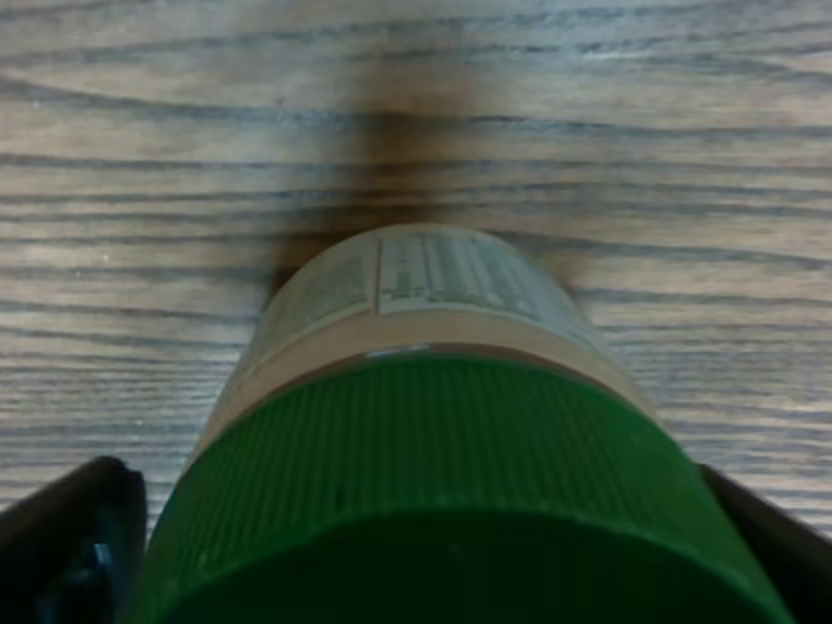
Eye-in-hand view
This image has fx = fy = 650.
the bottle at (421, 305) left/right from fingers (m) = right by 0.003
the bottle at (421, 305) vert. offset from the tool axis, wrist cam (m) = up by 0.029
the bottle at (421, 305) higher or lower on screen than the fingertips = higher
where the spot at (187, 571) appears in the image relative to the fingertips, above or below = below
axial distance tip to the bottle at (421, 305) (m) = 0.006
